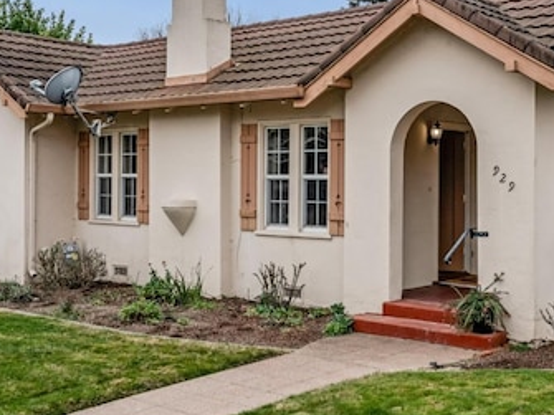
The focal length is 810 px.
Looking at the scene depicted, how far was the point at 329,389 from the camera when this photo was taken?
302 inches

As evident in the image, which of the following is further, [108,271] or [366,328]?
[108,271]

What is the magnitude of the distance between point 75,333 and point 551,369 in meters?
6.03

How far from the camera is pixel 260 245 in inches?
496

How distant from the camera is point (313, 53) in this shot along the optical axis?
41.3 feet

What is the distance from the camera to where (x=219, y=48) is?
45.0ft

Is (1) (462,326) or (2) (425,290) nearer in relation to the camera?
(1) (462,326)

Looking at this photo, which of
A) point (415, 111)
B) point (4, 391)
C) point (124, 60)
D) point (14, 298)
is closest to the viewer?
point (4, 391)

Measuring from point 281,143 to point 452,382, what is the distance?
573 cm

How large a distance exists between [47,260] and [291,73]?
5.62 m

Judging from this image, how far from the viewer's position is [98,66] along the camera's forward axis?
16788 mm

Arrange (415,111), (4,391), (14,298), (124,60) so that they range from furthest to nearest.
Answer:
(124,60) > (14,298) > (415,111) > (4,391)

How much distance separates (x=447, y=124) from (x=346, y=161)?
6.72ft

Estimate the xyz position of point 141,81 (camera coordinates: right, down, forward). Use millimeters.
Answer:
(-2435, -2277, 14711)

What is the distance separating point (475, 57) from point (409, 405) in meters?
4.61

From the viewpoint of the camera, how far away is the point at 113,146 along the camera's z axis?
48.6 feet

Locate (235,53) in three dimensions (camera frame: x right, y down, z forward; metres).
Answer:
(-0.72, -2.69, 14.06)

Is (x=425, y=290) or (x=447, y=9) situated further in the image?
(x=425, y=290)

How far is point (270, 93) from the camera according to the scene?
38.1 ft

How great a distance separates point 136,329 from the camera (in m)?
11.0

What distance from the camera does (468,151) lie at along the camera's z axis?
12.3 m

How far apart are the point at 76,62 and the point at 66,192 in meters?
3.27

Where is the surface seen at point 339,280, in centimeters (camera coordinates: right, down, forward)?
(91, 104, 1163)
